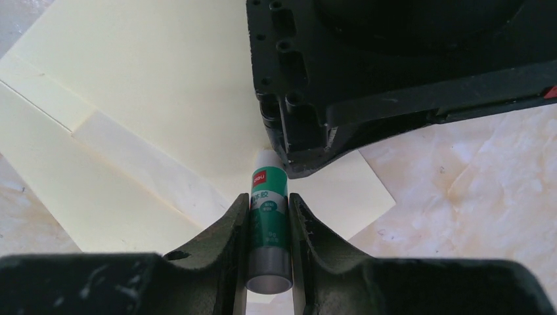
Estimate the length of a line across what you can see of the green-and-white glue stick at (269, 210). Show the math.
Real span ≈ 7.3 cm
Edges: (269, 150), (269, 293)
Apparent span = 293 − 150 = 143 px
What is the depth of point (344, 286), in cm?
4.5
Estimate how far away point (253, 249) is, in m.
0.119
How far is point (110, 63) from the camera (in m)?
0.134
